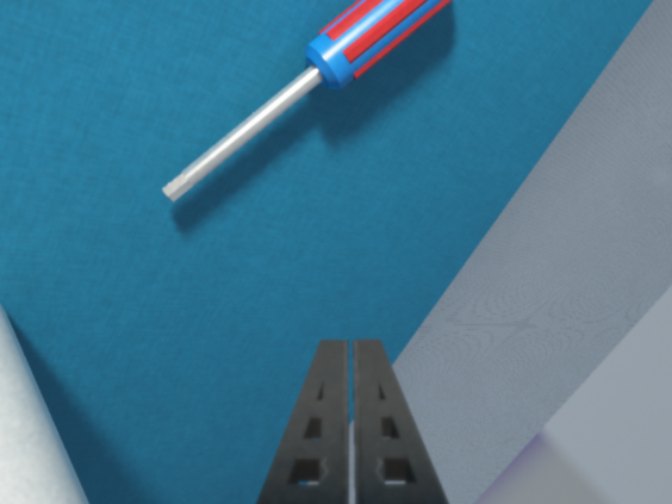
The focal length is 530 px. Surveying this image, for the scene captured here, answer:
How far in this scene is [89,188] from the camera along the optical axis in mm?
200

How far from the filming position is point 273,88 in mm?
216

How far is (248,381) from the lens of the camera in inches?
13.15

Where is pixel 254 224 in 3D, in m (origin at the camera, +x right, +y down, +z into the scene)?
(-0.039, -0.013, 0.256)

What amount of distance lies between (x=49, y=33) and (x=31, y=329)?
0.400 feet

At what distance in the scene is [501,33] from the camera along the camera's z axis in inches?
10.51

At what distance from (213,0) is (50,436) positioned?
0.150 m

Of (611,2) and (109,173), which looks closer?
(109,173)

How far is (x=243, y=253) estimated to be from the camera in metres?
0.264

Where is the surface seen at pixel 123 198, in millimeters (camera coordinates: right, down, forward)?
(-83, -21, 210)

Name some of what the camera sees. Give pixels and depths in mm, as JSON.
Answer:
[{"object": "screwdriver", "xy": [343, 53], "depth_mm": 199}]

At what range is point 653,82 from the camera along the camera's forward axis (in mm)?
1944

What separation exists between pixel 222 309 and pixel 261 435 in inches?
5.77

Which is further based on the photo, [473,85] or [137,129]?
[473,85]

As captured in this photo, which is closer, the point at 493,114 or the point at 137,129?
the point at 137,129

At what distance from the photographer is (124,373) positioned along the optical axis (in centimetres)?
27.0

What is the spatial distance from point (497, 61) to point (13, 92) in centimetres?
22.0

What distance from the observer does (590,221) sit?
240.6cm
